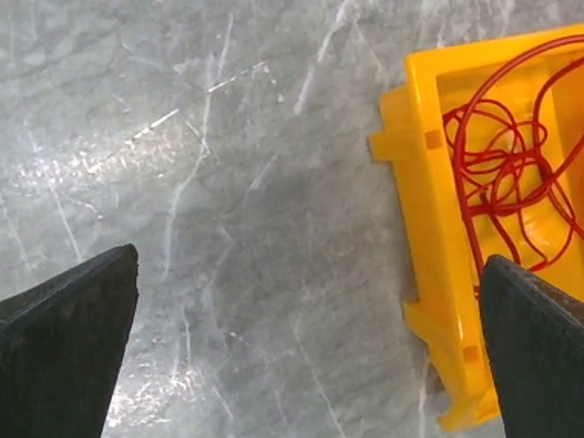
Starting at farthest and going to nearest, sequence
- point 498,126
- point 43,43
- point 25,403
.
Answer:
1. point 498,126
2. point 43,43
3. point 25,403

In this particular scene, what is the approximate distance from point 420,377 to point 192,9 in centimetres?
22.4

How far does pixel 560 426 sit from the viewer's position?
9.4 cm

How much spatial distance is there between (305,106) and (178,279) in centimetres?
10.7

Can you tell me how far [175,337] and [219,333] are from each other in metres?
0.022

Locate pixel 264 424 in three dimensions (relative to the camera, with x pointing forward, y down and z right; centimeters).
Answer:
(31.2, 10.5, -1.4)

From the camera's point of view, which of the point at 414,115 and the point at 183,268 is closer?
the point at 414,115

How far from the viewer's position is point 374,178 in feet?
1.020

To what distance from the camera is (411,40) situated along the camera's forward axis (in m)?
0.309

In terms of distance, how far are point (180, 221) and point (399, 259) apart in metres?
0.115

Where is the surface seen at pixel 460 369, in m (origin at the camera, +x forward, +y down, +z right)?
(0.244, 0.062, 0.069)

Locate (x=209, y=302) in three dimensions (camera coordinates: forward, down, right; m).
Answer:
(0.303, 0.041, -0.041)

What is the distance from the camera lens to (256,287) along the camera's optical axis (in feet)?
1.003

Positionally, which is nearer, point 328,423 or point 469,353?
point 469,353

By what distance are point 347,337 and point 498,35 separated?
0.182m

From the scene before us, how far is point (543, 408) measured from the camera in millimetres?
102

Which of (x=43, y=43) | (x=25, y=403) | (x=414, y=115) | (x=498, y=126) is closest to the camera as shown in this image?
(x=25, y=403)

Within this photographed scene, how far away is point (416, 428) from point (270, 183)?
0.505 ft

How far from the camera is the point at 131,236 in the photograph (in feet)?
0.968

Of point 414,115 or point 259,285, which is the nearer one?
point 414,115

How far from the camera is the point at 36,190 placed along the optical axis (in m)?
0.287

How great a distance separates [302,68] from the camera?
301mm

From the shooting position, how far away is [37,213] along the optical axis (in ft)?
0.945
